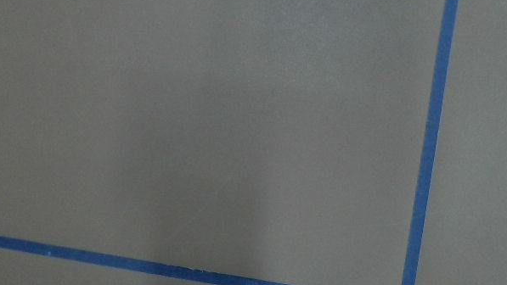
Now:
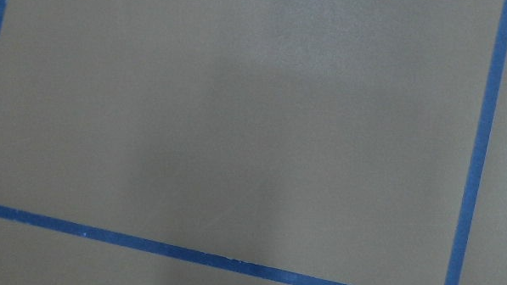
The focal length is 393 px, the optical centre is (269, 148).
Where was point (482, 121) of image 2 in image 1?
[430, 121]
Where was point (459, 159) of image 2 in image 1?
[410, 159]
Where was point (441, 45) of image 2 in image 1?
[386, 49]
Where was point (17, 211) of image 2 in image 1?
out of view
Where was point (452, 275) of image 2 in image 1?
[408, 272]
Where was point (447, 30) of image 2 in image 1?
[392, 33]
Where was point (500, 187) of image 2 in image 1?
[451, 185]
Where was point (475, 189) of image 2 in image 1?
[426, 188]
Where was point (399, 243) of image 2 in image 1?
[356, 244]
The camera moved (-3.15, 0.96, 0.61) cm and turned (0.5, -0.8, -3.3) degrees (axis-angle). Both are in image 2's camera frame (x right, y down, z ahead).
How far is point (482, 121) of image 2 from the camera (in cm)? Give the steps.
In image 1: (430, 121)
Lens distortion: small
With the camera's turn undone = (430, 121) rotated by (-0.5, 0.8, 3.3) degrees = (438, 134)
Disparity in x = 438 − 482 = -44 px
Pixels from centre = 438 − 269 = 169 px
Depth = (focal length × move right − pixels from centre × move ahead) / disparity = (393 × (-3.15) − 169 × 0.61) / (-44) = (-1237.95 − 103.09) / (-44) = -1341.04 / (-44) = 30.5 cm
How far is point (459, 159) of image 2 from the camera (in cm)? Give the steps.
In image 1: (410, 159)
Lens distortion: small
With the camera's turn undone = (410, 159) rotated by (-0.5, 0.8, 3.3) degrees = (415, 171)
Disparity in x = 415 − 459 = -44 px
Pixels from centre = 415 − 269 = 146 px
Depth = (focal length × move right − pixels from centre × move ahead) / disparity = (393 × (-3.15) − 146 × 0.61) / (-44) = (-1237.95 − 89.06) / (-44) = -1327.01 / (-44) = 30.2 cm
